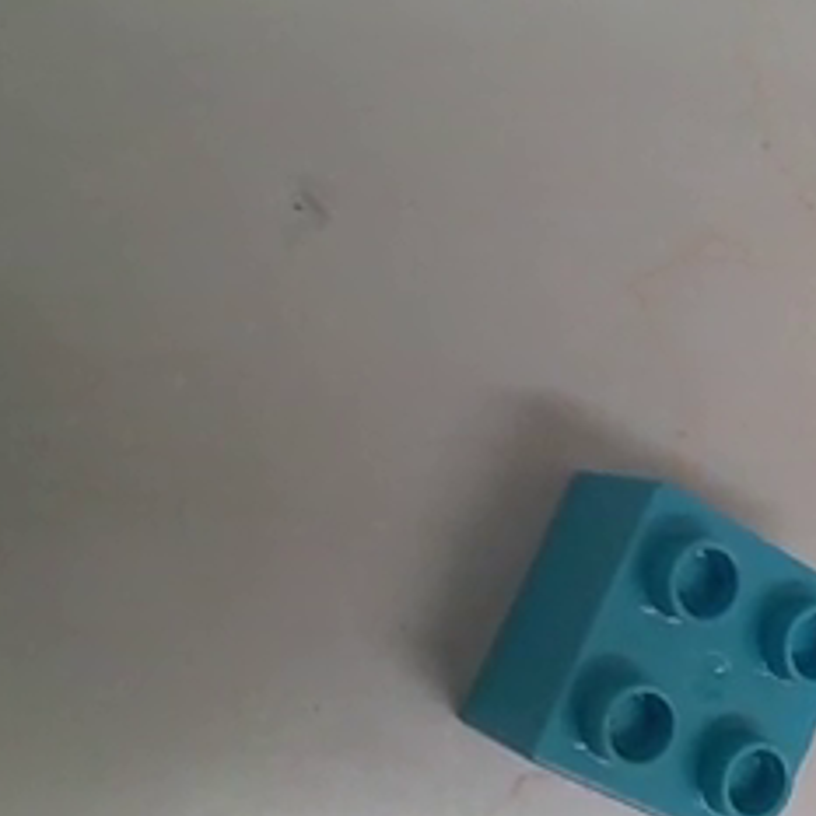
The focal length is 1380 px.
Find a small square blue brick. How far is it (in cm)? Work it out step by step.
Location: (674, 660)
Endpoints: (606, 792), (734, 524)
Size in pixels = √((734 - 606)² + (792 - 524)²) = 297 px
Physical size ≈ 3.1 cm
Distance = focal length · physical size / size in pixels = 1380 · 3.1 / 297 = 14.4 cm
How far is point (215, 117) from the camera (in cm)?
13.5
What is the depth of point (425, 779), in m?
0.153
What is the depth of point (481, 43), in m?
0.146
